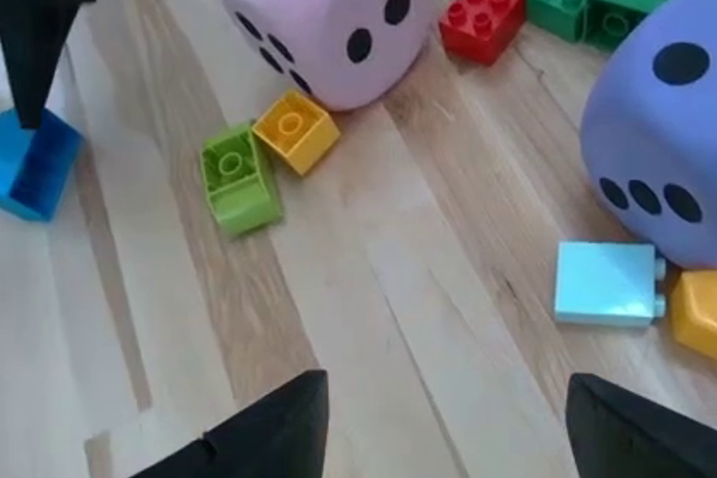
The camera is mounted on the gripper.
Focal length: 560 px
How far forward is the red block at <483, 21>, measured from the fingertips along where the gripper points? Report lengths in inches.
8.7in or so.
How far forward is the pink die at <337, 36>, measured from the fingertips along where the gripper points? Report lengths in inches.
7.4in or so.
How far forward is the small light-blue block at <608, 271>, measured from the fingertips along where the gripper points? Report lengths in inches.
4.9in or so.
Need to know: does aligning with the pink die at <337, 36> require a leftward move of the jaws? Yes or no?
Yes.
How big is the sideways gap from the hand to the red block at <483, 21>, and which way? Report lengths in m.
It's 0.032m to the right.
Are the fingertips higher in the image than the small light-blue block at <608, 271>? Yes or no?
No.
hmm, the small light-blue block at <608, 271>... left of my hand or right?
Right for the small light-blue block at <608, 271>.
